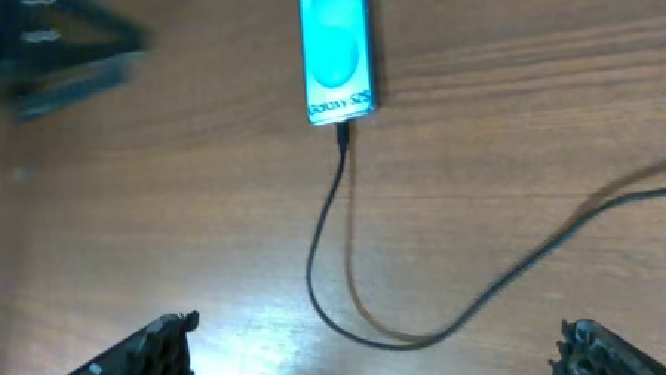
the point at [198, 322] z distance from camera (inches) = 20.5
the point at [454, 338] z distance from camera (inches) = 13.5
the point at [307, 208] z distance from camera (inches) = 16.8
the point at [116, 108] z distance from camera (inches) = 24.7
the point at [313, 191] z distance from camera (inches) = 16.7
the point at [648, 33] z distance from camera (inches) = 10.4
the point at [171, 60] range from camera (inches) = 21.9
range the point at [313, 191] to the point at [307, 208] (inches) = 0.6
